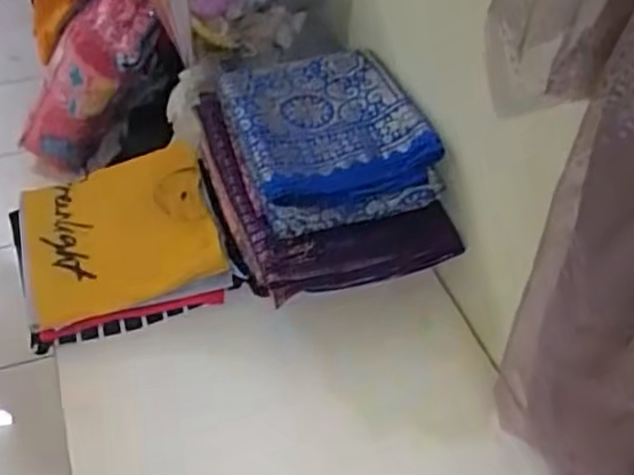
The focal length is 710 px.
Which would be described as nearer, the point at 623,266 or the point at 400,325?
the point at 623,266

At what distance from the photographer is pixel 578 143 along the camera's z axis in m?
0.526

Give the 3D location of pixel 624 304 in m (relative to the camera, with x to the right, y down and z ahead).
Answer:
(0.239, 0.052, 0.549)

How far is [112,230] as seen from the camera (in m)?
0.940

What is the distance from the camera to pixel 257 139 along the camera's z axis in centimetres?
84.1

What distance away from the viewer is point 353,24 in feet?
3.700

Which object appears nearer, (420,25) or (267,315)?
(267,315)

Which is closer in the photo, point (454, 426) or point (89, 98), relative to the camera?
point (454, 426)

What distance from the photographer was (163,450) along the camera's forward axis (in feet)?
2.809

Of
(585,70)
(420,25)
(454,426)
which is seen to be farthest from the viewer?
(420,25)

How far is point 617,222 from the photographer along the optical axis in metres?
0.531

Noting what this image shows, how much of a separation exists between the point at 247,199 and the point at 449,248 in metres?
0.260

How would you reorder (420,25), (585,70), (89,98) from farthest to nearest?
(89,98) > (420,25) > (585,70)

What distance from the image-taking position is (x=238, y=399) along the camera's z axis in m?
0.860

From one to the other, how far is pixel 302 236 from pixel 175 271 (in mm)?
167

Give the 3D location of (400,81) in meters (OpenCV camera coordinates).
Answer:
(0.106, -0.199, 0.901)

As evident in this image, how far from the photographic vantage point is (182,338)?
0.870 metres

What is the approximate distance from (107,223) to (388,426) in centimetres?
45.4

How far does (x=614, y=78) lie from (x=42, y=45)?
220.2 centimetres

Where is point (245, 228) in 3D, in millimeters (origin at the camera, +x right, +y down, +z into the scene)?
(-92, -11, 906)

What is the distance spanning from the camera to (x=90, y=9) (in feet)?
6.163

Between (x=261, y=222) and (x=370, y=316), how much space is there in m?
0.179

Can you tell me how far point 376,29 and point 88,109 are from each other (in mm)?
1171
